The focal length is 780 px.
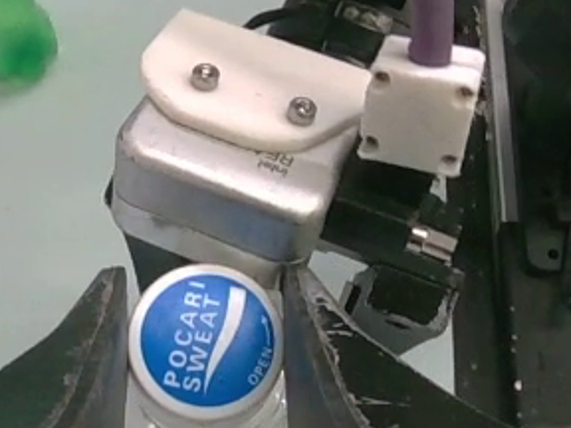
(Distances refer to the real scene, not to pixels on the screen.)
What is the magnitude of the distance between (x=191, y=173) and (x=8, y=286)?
389 mm

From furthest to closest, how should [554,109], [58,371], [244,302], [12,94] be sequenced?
[12,94], [554,109], [244,302], [58,371]

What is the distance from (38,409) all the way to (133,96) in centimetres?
48.1

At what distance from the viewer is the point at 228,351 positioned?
10.1 cm

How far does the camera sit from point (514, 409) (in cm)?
44.3

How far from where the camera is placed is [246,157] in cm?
14.5

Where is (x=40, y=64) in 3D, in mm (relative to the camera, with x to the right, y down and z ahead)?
(-178, -109, 547)

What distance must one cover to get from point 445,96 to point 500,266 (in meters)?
0.364

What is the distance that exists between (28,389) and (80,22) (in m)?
0.527

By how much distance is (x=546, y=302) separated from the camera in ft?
1.520

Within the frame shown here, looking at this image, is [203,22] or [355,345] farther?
[203,22]

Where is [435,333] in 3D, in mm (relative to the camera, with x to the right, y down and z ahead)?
(38, 31, 204)

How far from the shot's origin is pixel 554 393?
0.443m

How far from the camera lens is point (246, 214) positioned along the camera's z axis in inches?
5.68

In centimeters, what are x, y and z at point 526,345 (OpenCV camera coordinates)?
(13.7, 7.5, 45.5)

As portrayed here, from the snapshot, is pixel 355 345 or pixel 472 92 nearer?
pixel 355 345

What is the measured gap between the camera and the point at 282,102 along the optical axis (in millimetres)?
149

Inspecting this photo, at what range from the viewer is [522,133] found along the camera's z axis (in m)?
0.500

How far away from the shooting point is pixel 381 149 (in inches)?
5.59

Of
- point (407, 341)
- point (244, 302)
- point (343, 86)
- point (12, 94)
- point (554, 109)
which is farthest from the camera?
point (12, 94)

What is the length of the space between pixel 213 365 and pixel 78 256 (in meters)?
0.420

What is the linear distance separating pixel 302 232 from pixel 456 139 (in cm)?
3.2

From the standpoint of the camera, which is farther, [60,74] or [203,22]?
[60,74]
